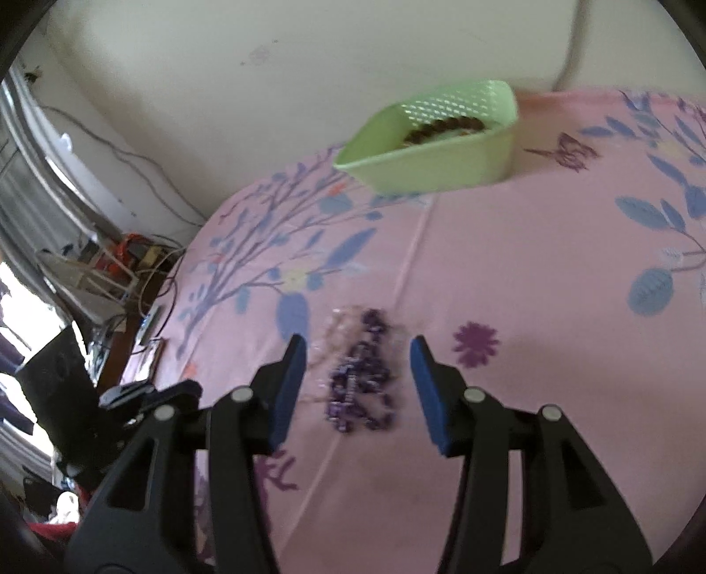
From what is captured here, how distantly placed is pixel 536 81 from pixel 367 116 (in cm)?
24.4

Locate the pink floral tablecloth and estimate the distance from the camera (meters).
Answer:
(529, 264), 0.139 meters

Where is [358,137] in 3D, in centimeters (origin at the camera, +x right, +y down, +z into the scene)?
(0.0, -15.6, 27.2)

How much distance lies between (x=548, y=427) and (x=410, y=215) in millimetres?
193

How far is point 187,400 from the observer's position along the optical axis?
148 mm

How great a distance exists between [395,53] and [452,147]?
0.657ft

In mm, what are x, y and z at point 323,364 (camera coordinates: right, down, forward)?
(-24, 58, 178)

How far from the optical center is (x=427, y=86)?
10.85 inches

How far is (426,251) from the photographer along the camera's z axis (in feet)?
0.622

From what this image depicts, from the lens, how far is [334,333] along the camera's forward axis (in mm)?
189

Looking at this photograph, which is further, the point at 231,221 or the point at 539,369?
the point at 231,221

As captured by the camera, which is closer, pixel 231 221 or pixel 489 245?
pixel 489 245

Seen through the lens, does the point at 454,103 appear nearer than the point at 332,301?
No

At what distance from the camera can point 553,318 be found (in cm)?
11.4

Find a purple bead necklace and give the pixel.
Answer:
(360, 379)

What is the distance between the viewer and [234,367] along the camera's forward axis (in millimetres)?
227

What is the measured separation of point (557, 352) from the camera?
0.104 meters

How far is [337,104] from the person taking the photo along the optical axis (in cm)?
34.2

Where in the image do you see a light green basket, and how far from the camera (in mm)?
(442, 163), 189 mm

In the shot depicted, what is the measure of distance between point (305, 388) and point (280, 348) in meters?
0.048
